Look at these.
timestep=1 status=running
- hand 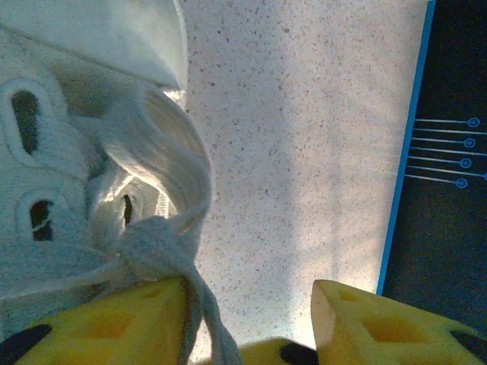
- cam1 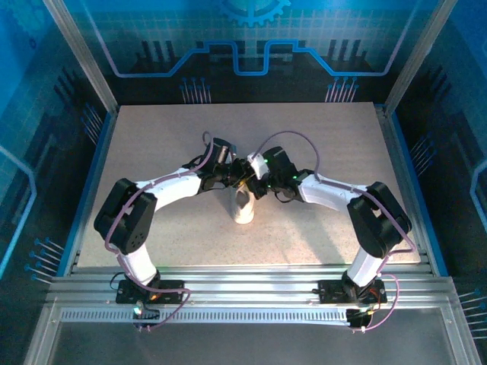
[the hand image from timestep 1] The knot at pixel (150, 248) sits 8cm from the camera.
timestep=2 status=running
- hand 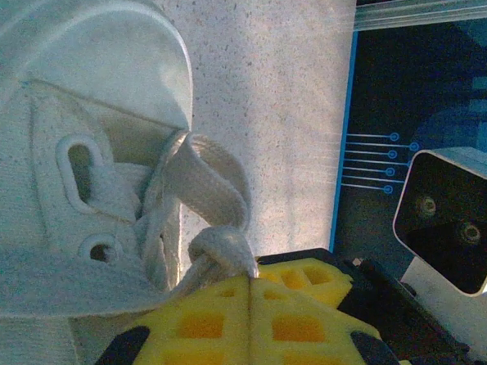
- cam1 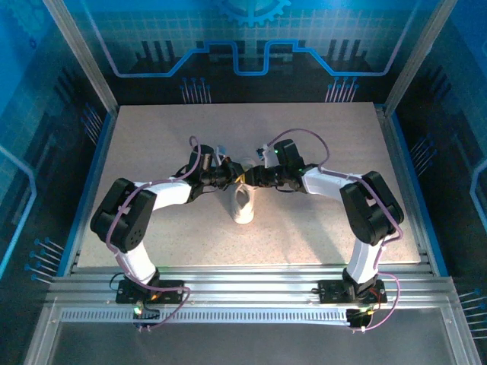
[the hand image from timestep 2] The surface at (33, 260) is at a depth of 8cm.
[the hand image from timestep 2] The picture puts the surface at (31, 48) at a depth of 9cm.
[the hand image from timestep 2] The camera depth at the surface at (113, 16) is 10cm.
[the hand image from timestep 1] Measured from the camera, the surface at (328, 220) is 37cm away.
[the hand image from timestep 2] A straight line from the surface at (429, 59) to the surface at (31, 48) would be 73cm long.
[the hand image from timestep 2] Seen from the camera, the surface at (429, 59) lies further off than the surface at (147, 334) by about 57cm.
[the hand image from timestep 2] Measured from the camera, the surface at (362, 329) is 6cm away.
